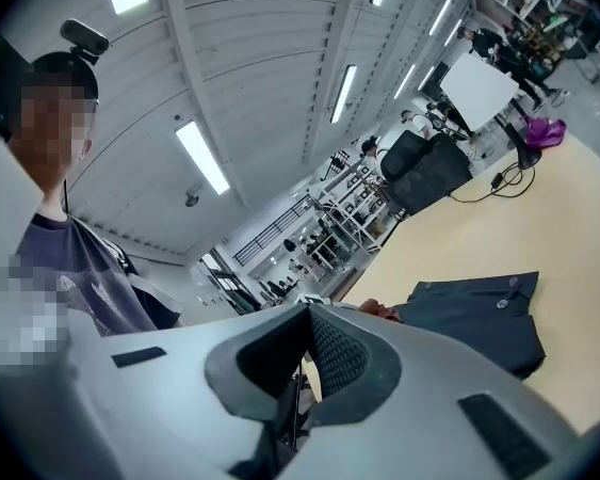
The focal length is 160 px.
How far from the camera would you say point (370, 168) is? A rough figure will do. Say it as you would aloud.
three hundred sixty-three centimetres
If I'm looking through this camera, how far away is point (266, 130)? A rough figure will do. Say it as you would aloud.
two hundred twenty-seven centimetres
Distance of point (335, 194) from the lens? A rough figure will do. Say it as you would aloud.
three hundred forty-nine centimetres
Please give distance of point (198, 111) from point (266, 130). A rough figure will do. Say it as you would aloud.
one hundred twenty-four centimetres
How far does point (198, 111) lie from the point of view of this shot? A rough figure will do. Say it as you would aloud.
one hundred twenty-four centimetres
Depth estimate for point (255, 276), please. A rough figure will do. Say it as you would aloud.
four hundred one centimetres
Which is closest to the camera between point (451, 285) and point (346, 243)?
point (451, 285)
